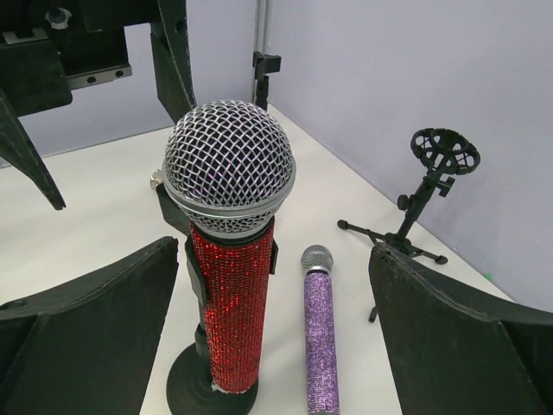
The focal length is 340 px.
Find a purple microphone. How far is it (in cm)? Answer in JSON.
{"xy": [317, 261], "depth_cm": 50.5}
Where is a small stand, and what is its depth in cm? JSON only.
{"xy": [265, 64], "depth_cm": 57.3}
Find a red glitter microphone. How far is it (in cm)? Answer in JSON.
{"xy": [229, 164], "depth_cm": 11.3}
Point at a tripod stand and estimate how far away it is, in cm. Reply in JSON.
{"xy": [444, 151], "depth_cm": 48.1}
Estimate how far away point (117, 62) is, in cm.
24.7
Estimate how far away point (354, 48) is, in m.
0.660
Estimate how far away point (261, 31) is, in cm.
85.1
